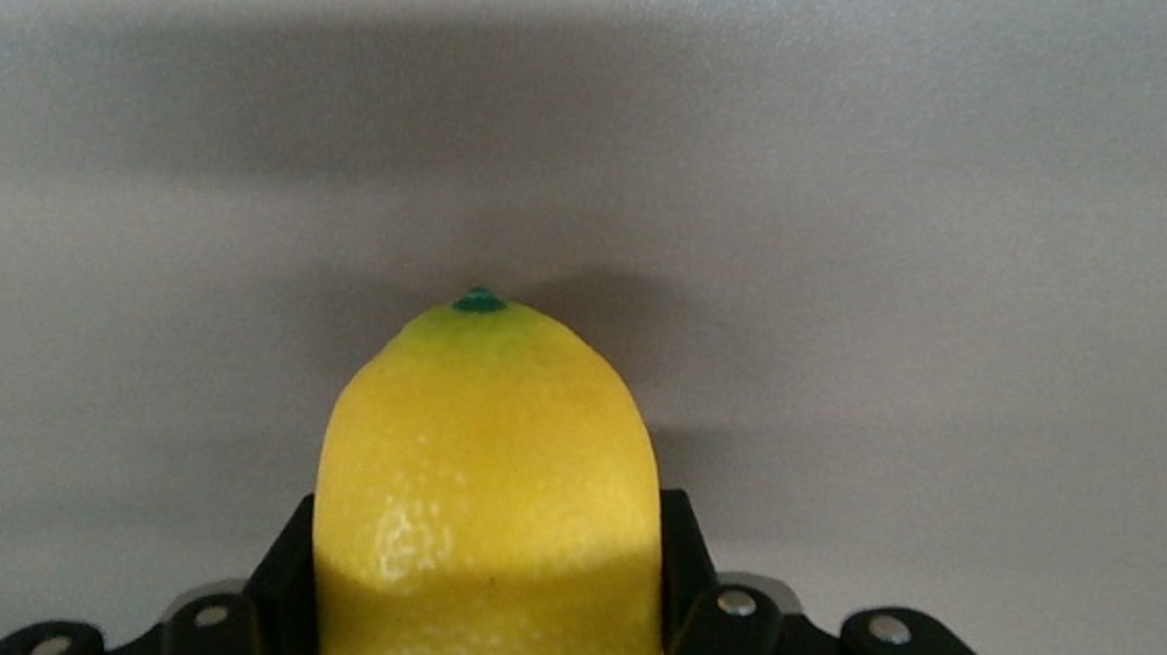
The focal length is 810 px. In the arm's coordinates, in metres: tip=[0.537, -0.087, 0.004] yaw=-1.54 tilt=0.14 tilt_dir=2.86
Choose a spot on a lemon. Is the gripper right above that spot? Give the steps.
Lemon: pixel (483, 525)
Going straight down, the gripper lands at: (502, 482)
Error right in the picture ≈ 0.003 m
Error up in the picture ≈ 0.028 m (measured in the arm's xy plane; from this camera angle, the point appears below the landing spot)
Picture right, in the arm's axes = (cos(yaw), sin(yaw)) = (cos(-1.54), sin(-1.54)) = (0.031, -1.000)
Picture up, in the arm's axes = (-sin(yaw), cos(yaw)) = (1.000, 0.031)
Move = error right × picture right + error up × picture up = 0.003 × (0.031, -1.000) + 0.028 × (1.000, 0.031) = (0.028, -0.002) m
Target = tip + move = (0.537, -0.087) + (0.028, -0.002) = (0.565, -0.089) m
Distance to move = √(0.028² + (-0.002)²) = 0.028 m
Lined up (within 0.02 m)? 0.028 ≥ 0.02, so no
